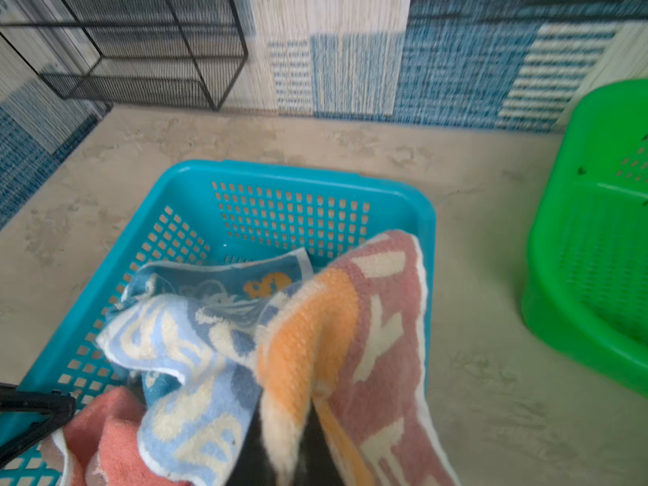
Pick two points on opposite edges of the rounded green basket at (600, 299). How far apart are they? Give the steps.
Actual size ≈ 22.9 cm
Edge pixels: (599, 88), (599, 371)
Apparent size = 371 − 88 = 283 px
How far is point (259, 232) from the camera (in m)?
0.313
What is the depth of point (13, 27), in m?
0.454
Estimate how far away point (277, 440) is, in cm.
6.4
